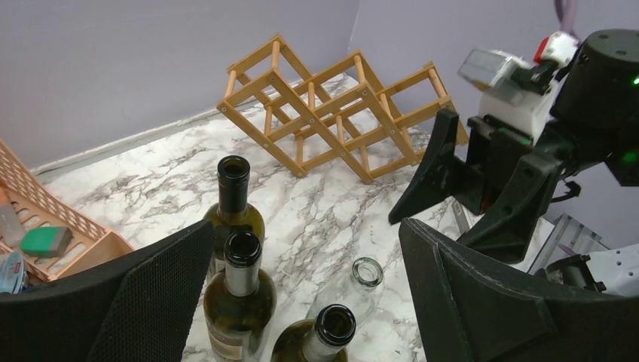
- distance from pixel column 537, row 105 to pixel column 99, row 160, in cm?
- 70.5 centimetres
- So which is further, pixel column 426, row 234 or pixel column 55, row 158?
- pixel column 55, row 158
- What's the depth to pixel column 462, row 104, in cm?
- 84.9 centimetres
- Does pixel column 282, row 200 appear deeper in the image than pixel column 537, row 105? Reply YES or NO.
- YES
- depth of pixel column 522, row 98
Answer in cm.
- 24.4 centimetres
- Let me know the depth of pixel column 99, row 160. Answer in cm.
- 62.5 centimetres
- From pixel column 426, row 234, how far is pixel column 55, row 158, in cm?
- 72.2 centimetres
